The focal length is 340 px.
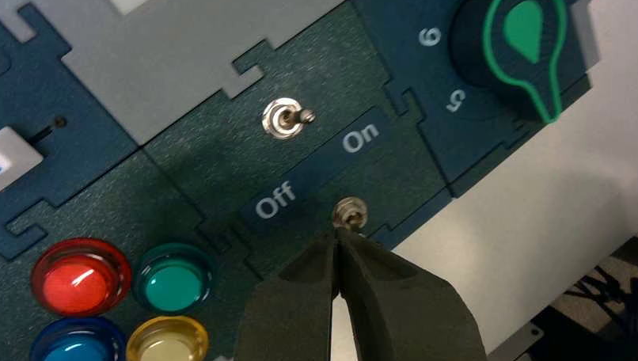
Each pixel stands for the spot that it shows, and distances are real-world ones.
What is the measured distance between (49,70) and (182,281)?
87 mm

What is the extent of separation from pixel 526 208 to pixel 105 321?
1.097 feet

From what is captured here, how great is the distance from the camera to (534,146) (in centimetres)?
30.2

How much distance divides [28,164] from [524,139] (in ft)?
0.704

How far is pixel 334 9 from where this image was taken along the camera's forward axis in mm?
135

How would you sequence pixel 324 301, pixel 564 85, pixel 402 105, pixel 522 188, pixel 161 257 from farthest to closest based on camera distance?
pixel 522 188
pixel 564 85
pixel 402 105
pixel 161 257
pixel 324 301

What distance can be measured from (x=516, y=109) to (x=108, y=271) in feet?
0.636

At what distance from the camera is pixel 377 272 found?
0.093m

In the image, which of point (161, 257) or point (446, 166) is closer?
point (161, 257)

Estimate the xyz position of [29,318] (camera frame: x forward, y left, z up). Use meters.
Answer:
(0.128, 0.111, -0.053)

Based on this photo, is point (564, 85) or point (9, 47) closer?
point (9, 47)

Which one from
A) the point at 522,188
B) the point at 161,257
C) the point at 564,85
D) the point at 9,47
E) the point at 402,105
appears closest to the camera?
the point at 9,47

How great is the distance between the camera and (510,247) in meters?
0.325

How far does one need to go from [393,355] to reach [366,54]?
0.115 metres

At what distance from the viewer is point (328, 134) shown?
14.7 cm

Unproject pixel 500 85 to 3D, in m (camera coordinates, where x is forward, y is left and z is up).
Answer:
(0.150, -0.079, 0.041)

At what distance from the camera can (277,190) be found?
0.480 ft

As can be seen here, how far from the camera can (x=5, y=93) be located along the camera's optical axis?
4.29 inches

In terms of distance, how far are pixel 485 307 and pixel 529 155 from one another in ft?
0.501

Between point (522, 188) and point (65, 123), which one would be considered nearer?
point (65, 123)

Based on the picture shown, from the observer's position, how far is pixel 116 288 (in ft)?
0.427

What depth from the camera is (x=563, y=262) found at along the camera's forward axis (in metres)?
0.356

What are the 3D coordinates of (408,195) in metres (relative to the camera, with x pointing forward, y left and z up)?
(0.167, -0.043, -0.007)
